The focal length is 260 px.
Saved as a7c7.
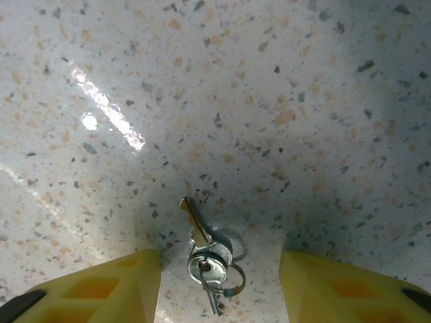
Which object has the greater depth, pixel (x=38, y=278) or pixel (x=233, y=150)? pixel (x=38, y=278)
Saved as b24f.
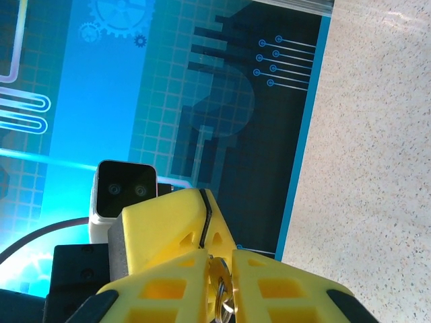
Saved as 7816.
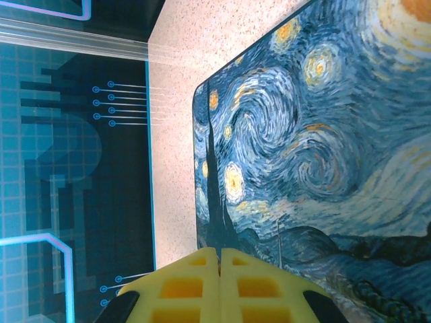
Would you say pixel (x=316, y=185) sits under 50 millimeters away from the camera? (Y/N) N
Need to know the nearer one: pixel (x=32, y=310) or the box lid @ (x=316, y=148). the box lid @ (x=316, y=148)
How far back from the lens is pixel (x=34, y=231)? 640 millimeters
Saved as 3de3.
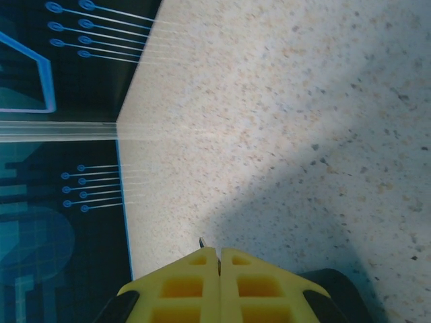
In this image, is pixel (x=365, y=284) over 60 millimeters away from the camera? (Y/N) Y
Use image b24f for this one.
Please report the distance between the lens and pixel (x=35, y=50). 629 millimeters
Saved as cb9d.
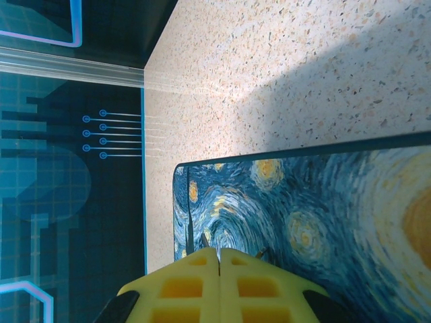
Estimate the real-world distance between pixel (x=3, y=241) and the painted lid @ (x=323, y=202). 712 millimeters
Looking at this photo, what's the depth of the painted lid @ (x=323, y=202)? 74 millimeters
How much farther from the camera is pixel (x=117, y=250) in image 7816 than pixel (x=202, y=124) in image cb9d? 389 millimeters
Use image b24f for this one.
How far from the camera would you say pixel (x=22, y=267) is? 658 millimeters
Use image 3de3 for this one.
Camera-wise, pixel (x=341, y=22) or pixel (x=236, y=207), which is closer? pixel (x=341, y=22)
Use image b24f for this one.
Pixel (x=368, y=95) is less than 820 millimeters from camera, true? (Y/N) Y
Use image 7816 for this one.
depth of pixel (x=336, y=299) 91 millimeters
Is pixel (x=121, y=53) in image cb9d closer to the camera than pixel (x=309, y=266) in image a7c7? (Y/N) N
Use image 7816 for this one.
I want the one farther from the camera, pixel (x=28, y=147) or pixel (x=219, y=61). pixel (x=28, y=147)
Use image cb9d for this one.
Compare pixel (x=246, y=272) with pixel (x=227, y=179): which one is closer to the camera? pixel (x=246, y=272)
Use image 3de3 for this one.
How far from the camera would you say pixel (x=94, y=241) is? 683 millimeters
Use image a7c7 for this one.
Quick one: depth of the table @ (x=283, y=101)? 72 millimeters
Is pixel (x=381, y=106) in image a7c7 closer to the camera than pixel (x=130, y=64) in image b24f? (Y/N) Y
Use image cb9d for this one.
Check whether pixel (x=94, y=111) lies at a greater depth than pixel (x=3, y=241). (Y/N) Y
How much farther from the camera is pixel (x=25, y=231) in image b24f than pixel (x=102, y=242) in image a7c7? 561 millimeters
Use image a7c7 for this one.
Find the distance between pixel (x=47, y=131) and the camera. 79 millimeters
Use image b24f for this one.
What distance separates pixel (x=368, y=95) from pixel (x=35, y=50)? 725 millimeters
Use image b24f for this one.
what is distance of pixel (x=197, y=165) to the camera 665 millimeters
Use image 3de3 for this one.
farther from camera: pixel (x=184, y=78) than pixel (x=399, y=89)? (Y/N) Y
